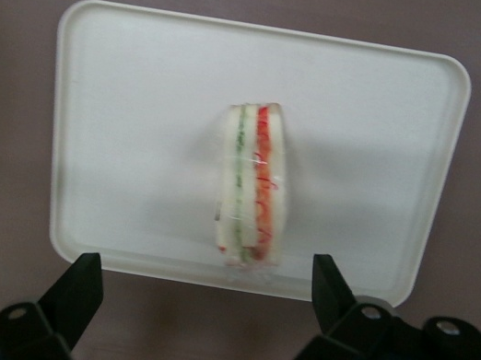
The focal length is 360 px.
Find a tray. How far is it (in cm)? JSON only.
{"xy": [148, 78], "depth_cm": 34.1}
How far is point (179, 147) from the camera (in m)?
0.355
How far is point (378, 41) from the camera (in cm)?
32.7
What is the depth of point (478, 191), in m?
0.355
